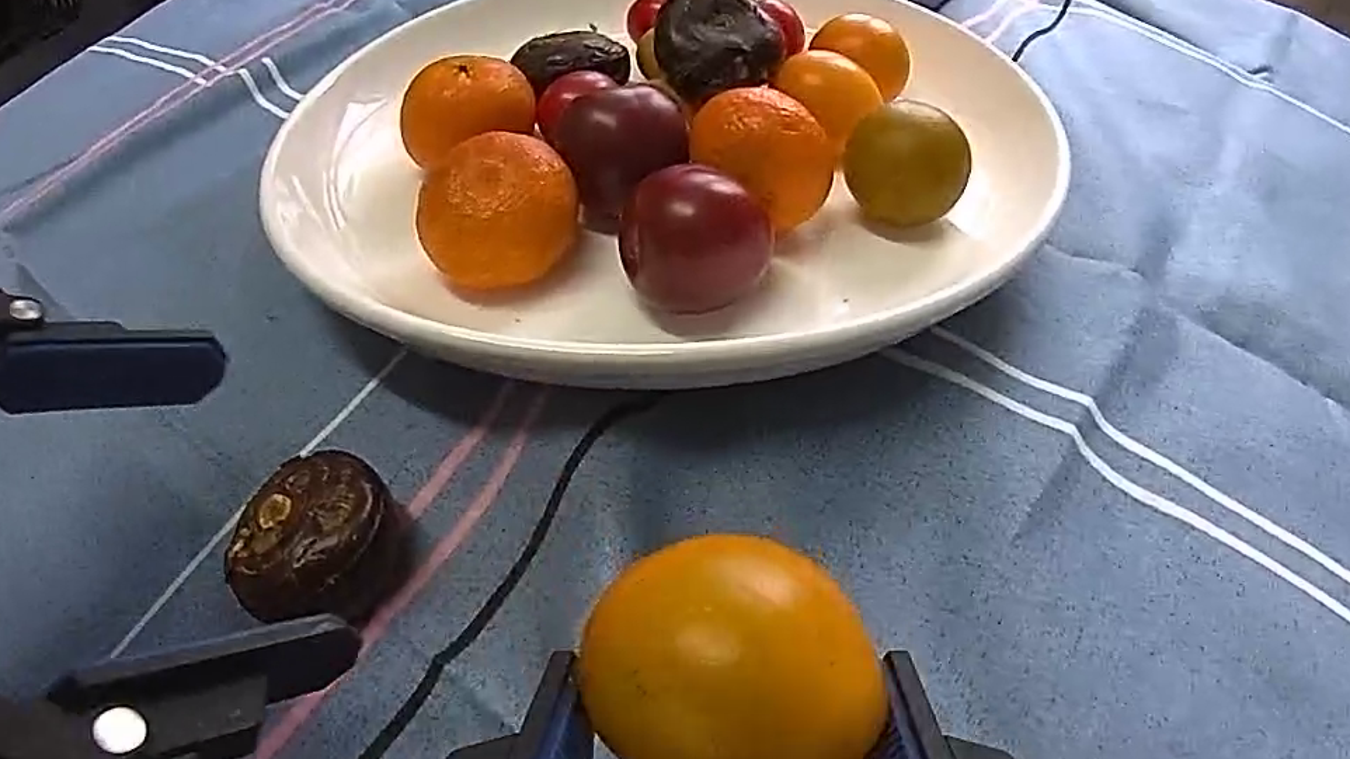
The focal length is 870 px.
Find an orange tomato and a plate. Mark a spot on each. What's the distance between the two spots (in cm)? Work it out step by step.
Orange tomato: at (731, 669), depth ≈ 10.1 cm
Plate: at (983, 274), depth ≈ 19.4 cm
Difference across the image ≈ 9.0 cm
Depth difference = 19.4 − 10.1 = 9.3 cm
Total distance = √(difference across the image² + depth difference²) = √(9.0² + 9.3²) = 12.9 cm
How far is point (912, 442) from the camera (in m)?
0.204
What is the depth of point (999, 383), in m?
0.216
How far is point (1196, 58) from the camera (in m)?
0.372
